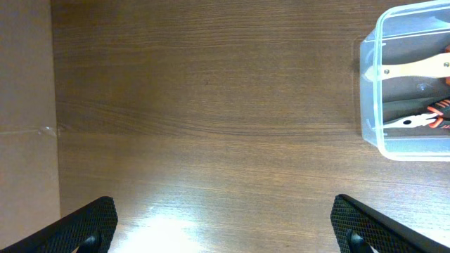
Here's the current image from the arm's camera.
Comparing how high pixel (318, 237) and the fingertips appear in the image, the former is lower.
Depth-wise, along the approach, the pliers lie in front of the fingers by 23.9 cm.
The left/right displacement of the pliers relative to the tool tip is 30.8 cm to the right.
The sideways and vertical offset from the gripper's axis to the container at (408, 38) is 28.2 cm to the right and 4.3 cm up.
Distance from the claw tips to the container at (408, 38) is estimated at 41.7 cm.
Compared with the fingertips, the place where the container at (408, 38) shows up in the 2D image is higher.
